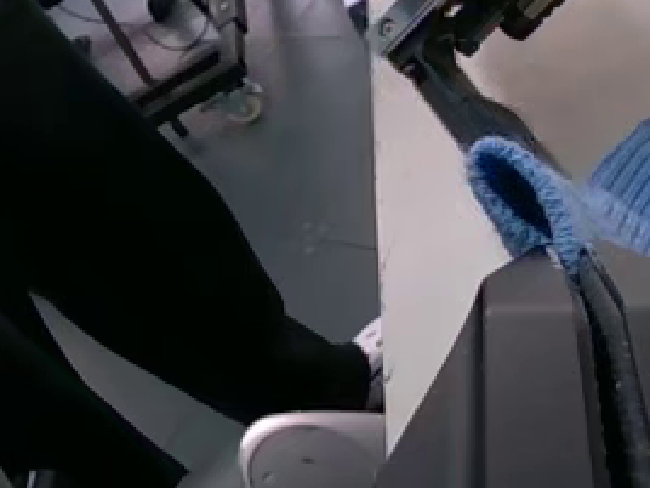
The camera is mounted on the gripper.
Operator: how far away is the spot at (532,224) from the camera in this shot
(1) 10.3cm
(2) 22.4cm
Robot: 1
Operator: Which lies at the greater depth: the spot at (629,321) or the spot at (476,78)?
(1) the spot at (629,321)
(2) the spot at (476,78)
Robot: 2
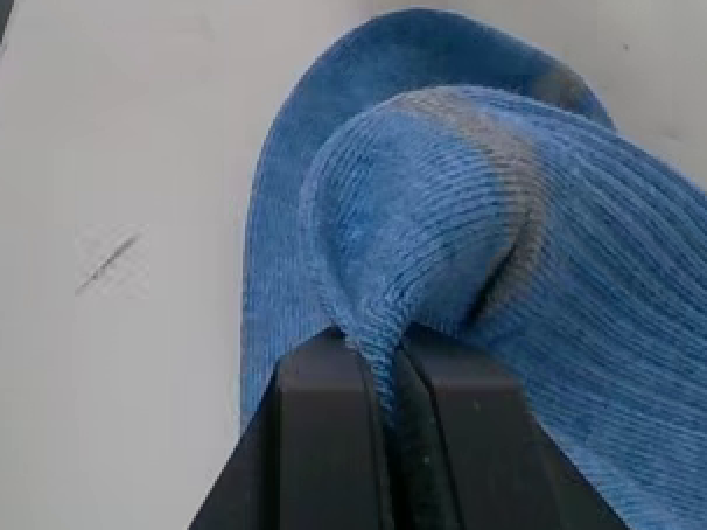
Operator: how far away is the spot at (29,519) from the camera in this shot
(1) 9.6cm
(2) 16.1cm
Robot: 2
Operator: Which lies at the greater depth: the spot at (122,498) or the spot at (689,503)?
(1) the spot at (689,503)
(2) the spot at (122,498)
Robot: 2
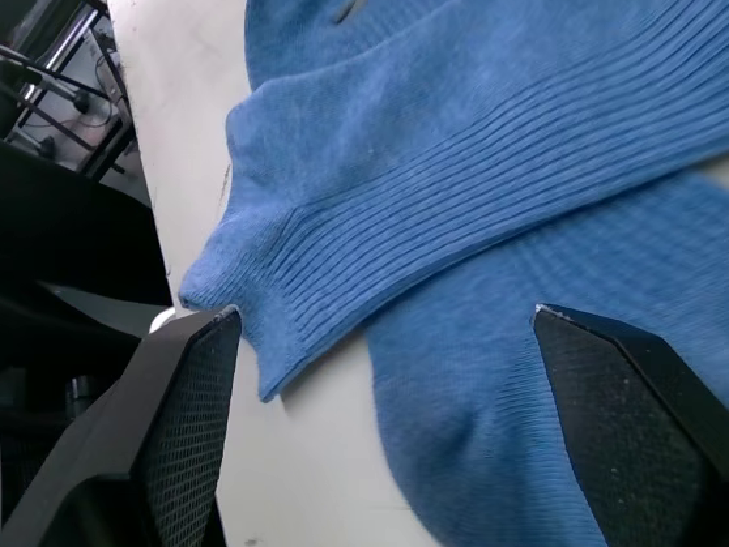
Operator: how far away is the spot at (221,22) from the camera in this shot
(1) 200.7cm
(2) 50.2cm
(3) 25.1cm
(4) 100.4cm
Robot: 3
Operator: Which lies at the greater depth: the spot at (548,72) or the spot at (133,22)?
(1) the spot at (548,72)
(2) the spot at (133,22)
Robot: 2
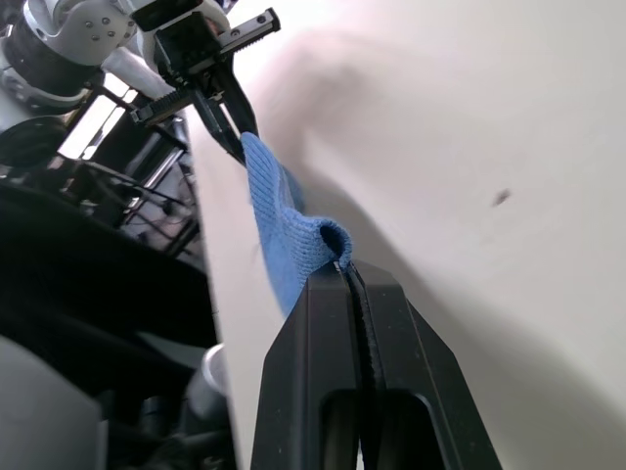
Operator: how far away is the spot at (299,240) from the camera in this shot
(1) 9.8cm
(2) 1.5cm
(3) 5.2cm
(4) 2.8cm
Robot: 1
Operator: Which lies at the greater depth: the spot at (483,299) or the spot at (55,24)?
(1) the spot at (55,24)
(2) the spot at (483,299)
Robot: 1
